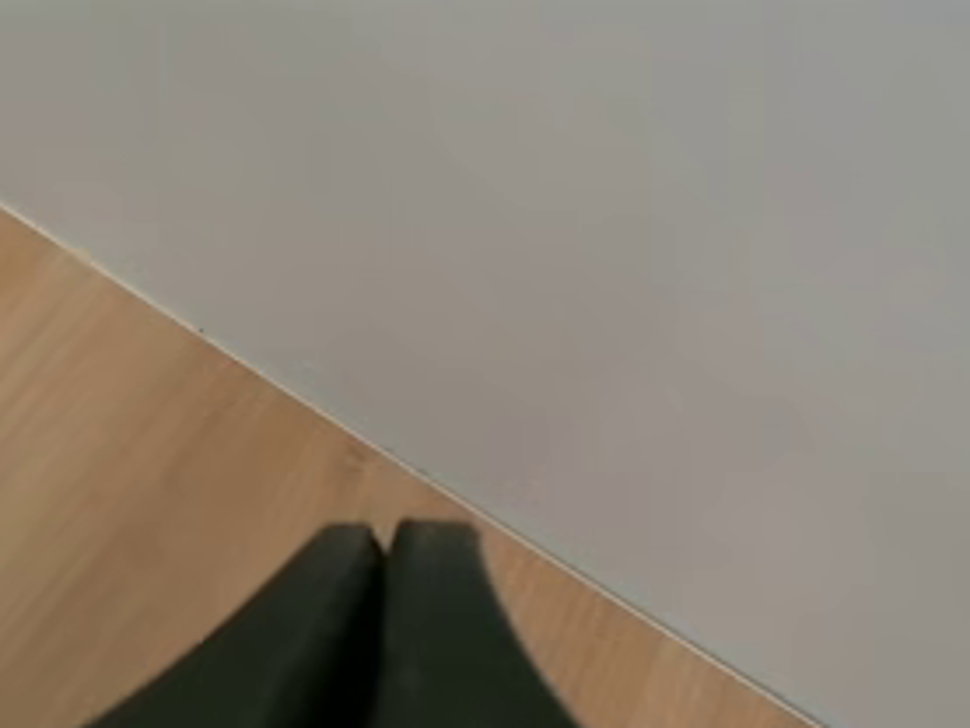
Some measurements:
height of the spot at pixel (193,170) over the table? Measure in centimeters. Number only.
8
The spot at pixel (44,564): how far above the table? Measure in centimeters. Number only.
0
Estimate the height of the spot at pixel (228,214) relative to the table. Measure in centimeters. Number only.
8
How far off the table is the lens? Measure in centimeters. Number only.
44
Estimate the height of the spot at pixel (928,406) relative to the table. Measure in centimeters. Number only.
18
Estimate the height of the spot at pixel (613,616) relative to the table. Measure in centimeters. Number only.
0
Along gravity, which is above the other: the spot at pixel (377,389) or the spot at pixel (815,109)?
spot at pixel (815,109)
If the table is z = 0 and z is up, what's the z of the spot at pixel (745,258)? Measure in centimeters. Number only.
19
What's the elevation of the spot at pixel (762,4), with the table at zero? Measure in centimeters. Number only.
26
